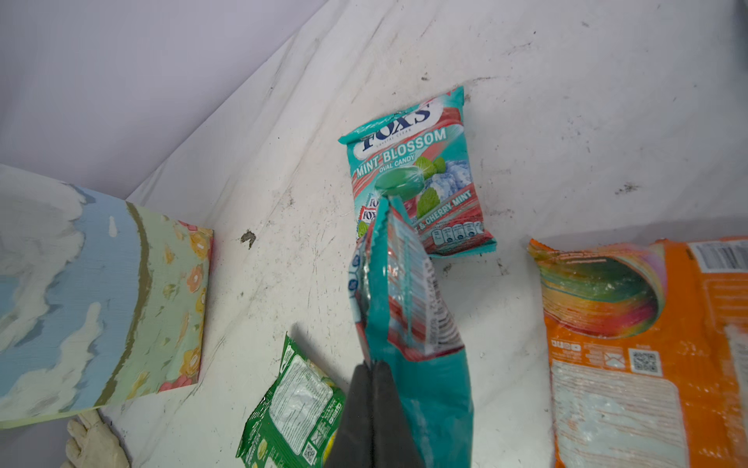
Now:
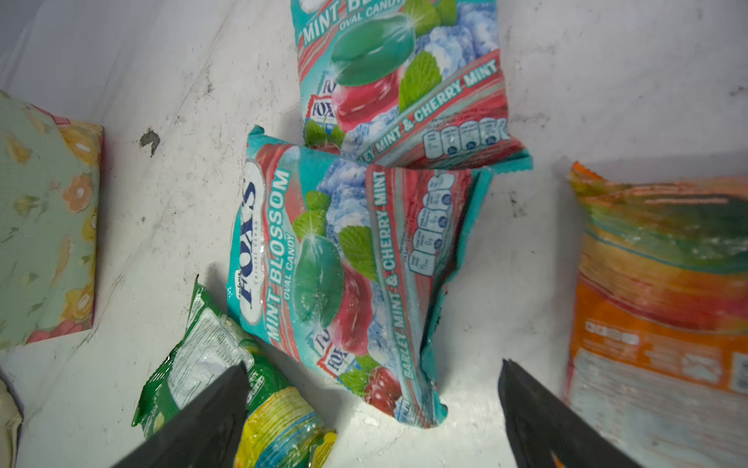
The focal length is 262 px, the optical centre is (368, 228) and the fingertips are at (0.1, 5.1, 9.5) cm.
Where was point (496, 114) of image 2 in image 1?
[473, 219]
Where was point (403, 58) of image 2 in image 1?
[418, 190]
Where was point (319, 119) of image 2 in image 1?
[367, 221]
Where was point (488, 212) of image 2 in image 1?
[485, 273]
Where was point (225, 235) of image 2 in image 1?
[304, 301]
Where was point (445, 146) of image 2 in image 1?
[445, 238]
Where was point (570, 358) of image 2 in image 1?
[549, 368]
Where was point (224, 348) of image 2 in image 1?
[311, 383]
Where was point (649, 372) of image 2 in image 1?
[589, 368]
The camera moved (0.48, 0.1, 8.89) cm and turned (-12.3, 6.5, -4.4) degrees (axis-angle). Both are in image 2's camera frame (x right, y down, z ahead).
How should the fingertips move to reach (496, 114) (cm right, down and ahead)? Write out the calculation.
Match in image 1: (473, 219)
Lens distortion: small, but non-square pixels can throw off triangulation
Depth by eye ≈ 11.9 cm
Right of the camera ≈ 5.8 cm
Down from the camera ≈ -4.8 cm
From the fingertips = (right, down, depth) − fingertips = (5.8, -4.8, 11.9) − (0.1, 5.1, 9.5) = (5.7, -9.9, 2.4) cm
Would the fingertips close on that exact spot? no
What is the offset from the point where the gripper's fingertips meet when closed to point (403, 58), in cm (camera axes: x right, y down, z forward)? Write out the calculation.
Match in image 1: (418, 190)
Lens distortion: small, but non-square pixels can throw off triangulation
Depth by eye ≈ 12.9 cm
Right of the camera ≈ 1.7 cm
Down from the camera ≈ -7.8 cm
From the fingertips = (right, down, depth) − fingertips = (1.7, -7.8, 12.9) − (0.1, 5.1, 9.5) = (1.6, -12.9, 3.4) cm
Would the fingertips close on that exact spot? no
